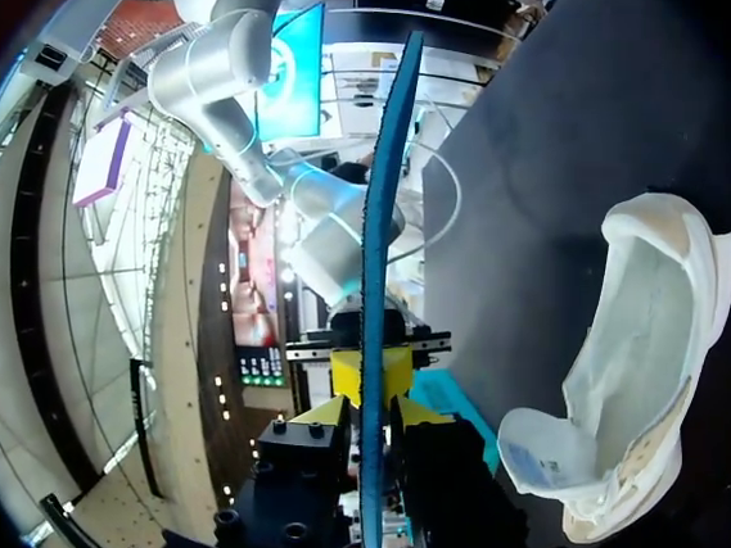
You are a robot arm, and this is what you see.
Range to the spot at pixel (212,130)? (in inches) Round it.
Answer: 13
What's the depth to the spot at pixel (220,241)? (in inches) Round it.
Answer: 238
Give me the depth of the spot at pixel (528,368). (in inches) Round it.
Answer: 13
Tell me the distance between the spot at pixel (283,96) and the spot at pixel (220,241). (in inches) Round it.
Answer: 231
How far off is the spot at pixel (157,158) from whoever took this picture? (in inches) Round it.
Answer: 154
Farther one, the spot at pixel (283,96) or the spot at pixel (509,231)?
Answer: spot at pixel (283,96)
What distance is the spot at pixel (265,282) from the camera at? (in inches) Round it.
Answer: 247
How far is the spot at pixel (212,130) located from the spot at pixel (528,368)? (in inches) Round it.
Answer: 24
